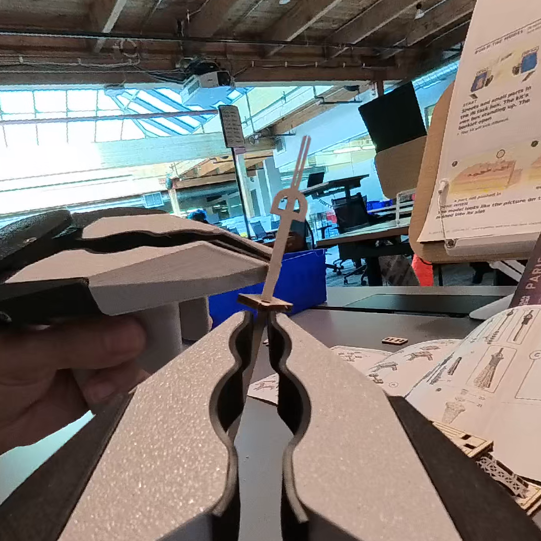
Distance of the point at (370, 269) from the lens, in cm? Number only. 268.4
Could you check which is nearer to the camera, the point at (247, 537) or the point at (419, 238)? point at (247, 537)
How far back from the lens is the point at (514, 165), in cm? Number only. 48.0
Please tell me the depth of the point at (390, 355) as seen from the camera. [cm] Number only. 43.1
depth of the point at (521, 94)
[cm] Number only. 50.2
If you stretched a string from the point at (419, 238) straight to the point at (514, 165), how long would it be, in cm? Number only. 11.5
